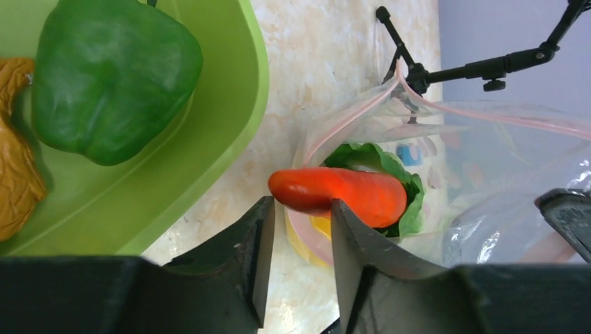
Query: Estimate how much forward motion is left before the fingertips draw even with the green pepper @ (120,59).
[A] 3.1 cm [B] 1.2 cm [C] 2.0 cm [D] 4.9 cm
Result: [D] 4.9 cm
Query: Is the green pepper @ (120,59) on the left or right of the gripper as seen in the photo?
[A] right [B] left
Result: [B] left
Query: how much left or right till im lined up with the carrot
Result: 0.2 cm right
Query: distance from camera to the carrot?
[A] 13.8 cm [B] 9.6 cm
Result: [A] 13.8 cm
